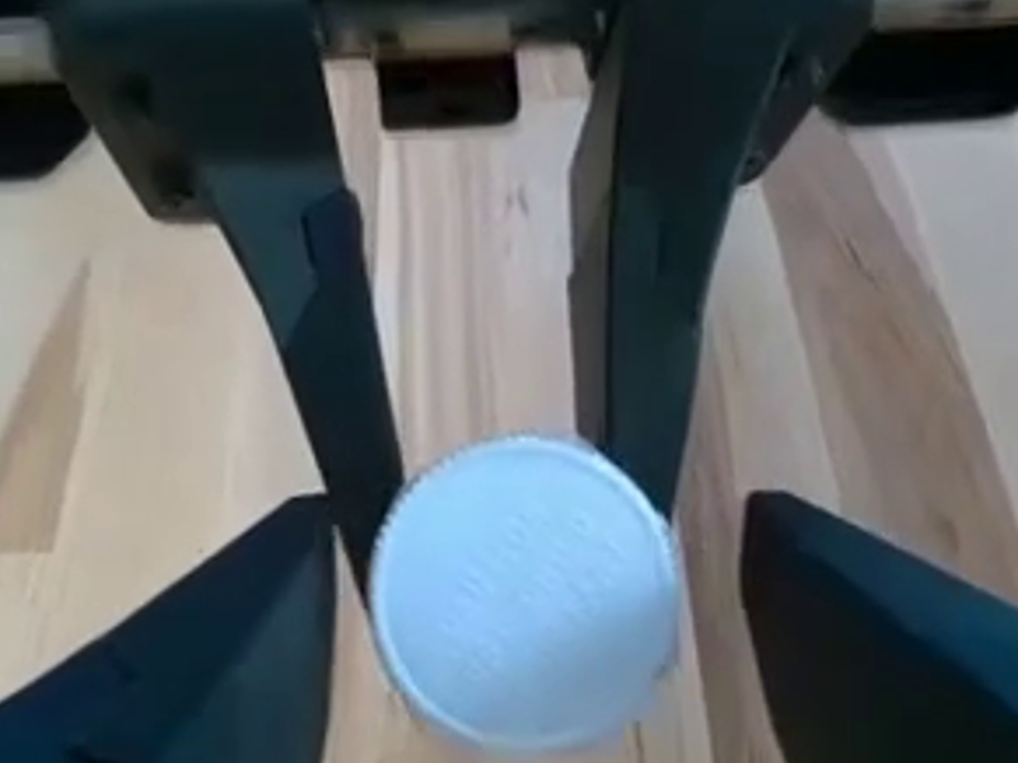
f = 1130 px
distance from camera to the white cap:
3.8 in
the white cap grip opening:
1.0 in
